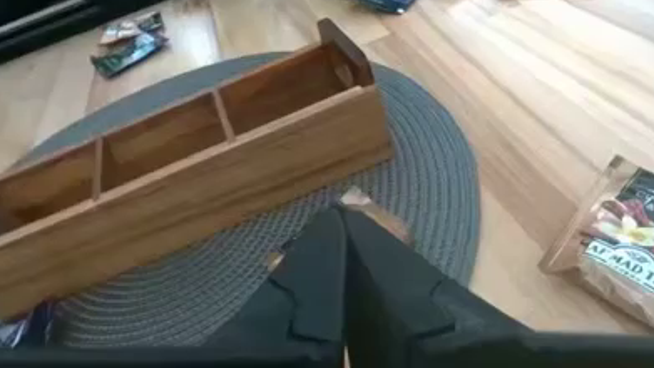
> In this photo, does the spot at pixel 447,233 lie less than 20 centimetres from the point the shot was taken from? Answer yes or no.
No
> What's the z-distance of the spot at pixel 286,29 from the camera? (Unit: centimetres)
49.7 centimetres
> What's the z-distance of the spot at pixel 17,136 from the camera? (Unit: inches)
18.9 inches
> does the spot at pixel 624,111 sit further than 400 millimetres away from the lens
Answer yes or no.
No
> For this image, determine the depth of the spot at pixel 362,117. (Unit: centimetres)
29.6 centimetres
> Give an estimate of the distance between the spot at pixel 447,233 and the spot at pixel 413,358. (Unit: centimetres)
20.6 centimetres
